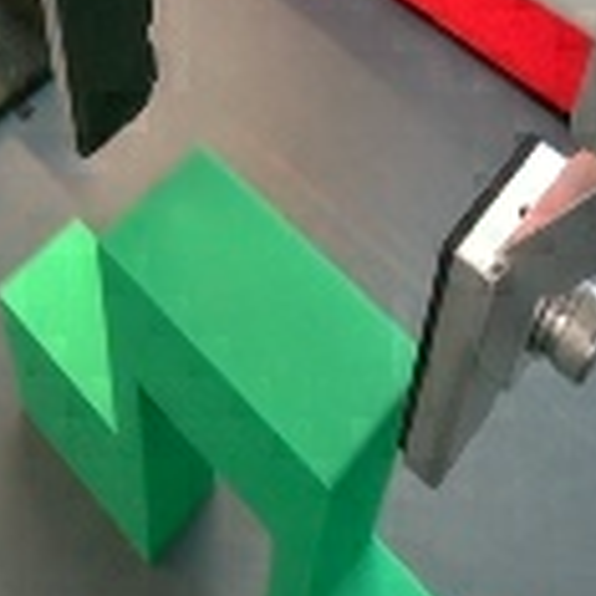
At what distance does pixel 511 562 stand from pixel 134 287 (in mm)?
146

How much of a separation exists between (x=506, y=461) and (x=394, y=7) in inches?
6.91

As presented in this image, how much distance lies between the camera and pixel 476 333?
0.378 feet

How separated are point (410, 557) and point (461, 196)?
4.73 inches

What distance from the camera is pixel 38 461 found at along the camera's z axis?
241 millimetres

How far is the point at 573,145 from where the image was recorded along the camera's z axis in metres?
0.34

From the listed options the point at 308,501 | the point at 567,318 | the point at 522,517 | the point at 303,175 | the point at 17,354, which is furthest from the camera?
the point at 303,175

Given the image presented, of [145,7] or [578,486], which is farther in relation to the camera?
[578,486]

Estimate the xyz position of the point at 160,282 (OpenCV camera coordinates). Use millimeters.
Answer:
(-27, -2, 154)

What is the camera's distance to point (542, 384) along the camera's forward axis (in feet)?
0.91

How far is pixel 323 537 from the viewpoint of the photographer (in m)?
0.15

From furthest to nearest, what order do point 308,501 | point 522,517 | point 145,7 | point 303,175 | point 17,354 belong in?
1. point 303,175
2. point 522,517
3. point 17,354
4. point 145,7
5. point 308,501

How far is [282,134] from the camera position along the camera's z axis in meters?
0.32

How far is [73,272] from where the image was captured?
0.22 meters

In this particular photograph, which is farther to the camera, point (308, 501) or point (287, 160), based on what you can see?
point (287, 160)

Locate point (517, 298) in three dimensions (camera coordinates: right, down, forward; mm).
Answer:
(29, 0, 112)

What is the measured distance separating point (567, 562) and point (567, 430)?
3.7 cm

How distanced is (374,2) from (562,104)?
89mm

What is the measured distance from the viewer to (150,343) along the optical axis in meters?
0.16

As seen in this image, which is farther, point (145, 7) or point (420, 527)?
point (420, 527)

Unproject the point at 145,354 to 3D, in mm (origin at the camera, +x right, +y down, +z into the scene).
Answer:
(-32, 9, 166)

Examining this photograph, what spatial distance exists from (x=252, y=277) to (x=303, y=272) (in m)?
0.01

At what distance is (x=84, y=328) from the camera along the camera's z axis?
0.21 meters
